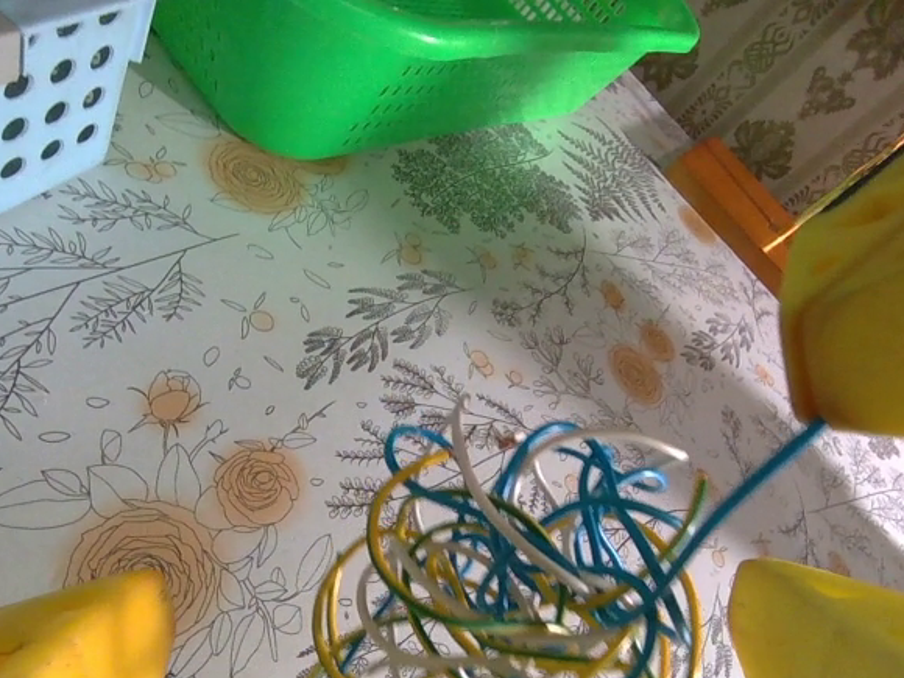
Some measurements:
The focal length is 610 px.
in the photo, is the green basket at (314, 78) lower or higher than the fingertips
Higher.
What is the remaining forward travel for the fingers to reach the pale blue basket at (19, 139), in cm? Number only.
11.7
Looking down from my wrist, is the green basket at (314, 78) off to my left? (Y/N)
Y.
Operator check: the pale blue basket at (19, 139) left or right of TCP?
left
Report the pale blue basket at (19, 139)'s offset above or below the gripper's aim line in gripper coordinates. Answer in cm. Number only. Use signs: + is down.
-5.7
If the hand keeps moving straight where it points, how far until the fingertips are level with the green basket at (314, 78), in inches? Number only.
7.2
